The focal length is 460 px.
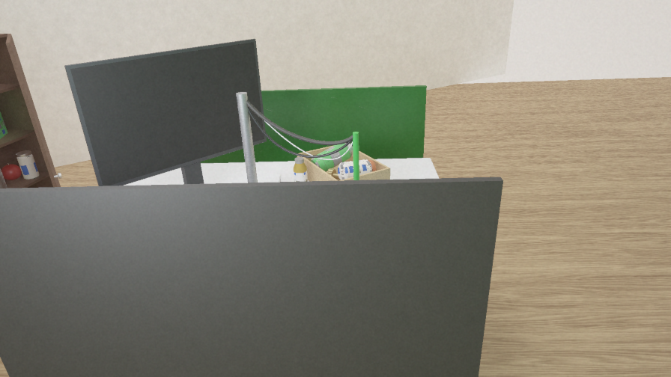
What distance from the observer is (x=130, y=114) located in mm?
1244

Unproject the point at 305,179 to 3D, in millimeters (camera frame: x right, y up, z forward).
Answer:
(-100, 32, 1553)

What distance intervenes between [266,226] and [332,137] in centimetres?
105.6

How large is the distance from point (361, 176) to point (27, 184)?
1764 millimetres

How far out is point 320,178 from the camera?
1536 millimetres

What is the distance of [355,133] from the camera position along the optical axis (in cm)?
124.7

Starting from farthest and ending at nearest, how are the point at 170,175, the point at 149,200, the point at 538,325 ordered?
1. the point at 538,325
2. the point at 170,175
3. the point at 149,200

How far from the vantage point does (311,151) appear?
1.69m

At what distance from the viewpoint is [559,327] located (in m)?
1.88

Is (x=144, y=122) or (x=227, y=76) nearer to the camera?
(x=144, y=122)

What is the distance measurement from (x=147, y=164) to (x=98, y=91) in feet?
0.78

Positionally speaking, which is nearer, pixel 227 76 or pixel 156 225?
pixel 156 225

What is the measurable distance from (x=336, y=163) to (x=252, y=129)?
1.015ft

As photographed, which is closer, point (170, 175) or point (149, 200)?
point (149, 200)

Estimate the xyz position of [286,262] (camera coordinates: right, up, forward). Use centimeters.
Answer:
(-11.2, -16.9, 104.8)

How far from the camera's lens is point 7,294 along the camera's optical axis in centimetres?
111.1

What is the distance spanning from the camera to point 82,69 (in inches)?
44.69

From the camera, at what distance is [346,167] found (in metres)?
1.48

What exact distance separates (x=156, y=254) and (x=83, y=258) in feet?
0.56

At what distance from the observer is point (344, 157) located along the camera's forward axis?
1.61 meters

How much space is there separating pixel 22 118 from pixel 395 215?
7.020ft

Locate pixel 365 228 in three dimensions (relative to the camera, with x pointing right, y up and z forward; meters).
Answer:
(0.066, -0.087, 1.003)

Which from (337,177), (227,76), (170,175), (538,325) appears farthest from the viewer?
(538,325)
